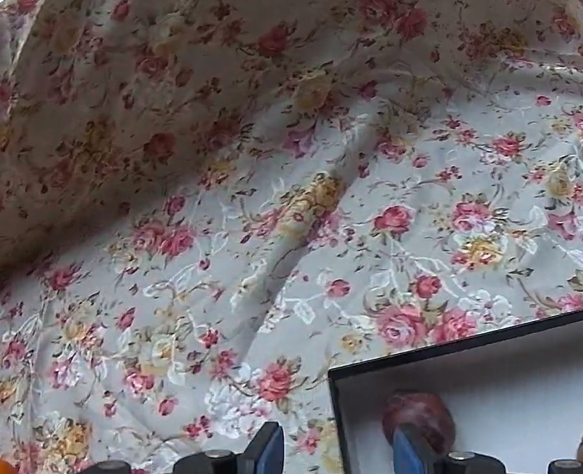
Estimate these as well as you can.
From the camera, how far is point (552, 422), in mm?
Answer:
214 mm
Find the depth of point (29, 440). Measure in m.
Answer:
0.282 m
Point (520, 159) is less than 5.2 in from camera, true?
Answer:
nope
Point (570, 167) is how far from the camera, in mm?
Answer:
305 mm
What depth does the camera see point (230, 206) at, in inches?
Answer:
13.8 in
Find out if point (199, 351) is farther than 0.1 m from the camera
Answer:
yep
